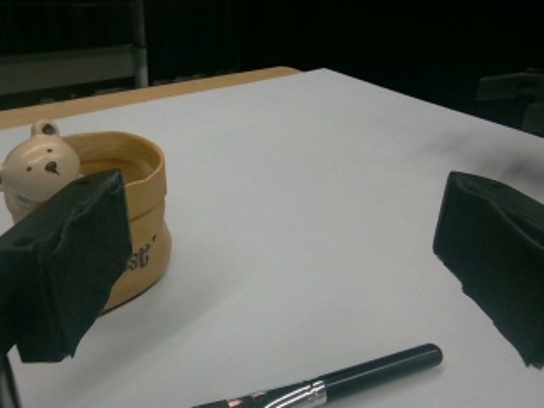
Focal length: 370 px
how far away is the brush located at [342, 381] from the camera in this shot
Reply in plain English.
About 17.5 cm.
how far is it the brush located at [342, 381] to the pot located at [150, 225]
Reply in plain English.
Looks like 12.3 cm.
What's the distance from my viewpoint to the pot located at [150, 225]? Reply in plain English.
19.1 cm.
